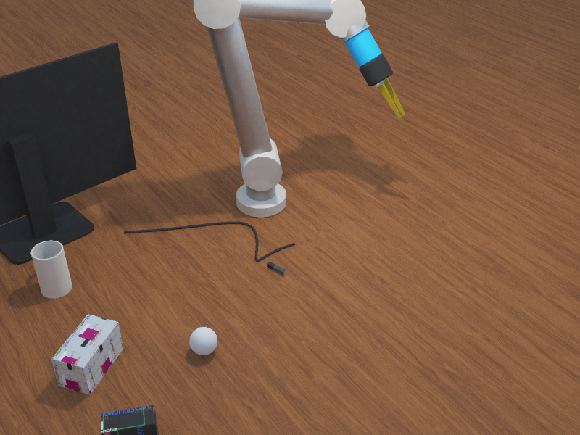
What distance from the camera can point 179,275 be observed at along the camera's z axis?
1.67 metres

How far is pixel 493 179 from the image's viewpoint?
200.6 centimetres

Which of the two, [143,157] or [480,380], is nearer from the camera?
[480,380]

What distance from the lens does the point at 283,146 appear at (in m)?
2.15

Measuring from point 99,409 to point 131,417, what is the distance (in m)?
0.24

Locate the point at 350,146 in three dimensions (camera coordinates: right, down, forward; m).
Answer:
(0.181, -0.214, 2.156)

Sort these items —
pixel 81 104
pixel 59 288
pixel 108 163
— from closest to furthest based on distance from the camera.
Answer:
1. pixel 59 288
2. pixel 81 104
3. pixel 108 163

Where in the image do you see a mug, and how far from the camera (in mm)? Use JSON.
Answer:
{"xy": [51, 269], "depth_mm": 1565}

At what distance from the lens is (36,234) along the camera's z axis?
1762 mm

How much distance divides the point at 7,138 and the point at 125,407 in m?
0.68

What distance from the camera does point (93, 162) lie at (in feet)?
5.95

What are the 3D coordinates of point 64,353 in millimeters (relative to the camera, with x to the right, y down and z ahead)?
(-431, 259, 1372)

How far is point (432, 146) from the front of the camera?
2152mm

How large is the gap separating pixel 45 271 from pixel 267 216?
0.57 meters

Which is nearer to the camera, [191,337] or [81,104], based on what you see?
[191,337]

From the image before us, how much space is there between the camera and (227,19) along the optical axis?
5.088 feet

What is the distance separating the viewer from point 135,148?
7.031 feet

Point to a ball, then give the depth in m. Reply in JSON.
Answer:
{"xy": [203, 341], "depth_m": 1.438}

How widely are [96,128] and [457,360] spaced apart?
1.01 meters
